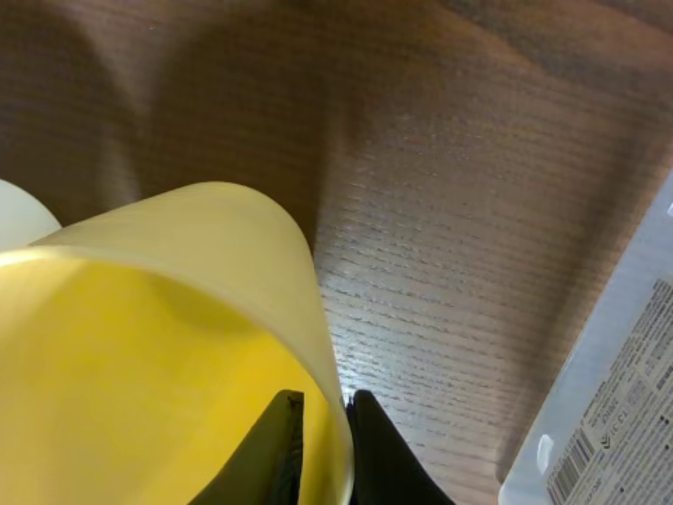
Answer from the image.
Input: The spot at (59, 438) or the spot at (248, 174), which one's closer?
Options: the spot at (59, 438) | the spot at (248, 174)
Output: the spot at (59, 438)
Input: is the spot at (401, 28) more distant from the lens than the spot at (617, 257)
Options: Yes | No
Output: No
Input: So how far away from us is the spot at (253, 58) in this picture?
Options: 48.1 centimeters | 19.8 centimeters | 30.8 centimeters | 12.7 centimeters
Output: 12.7 centimeters
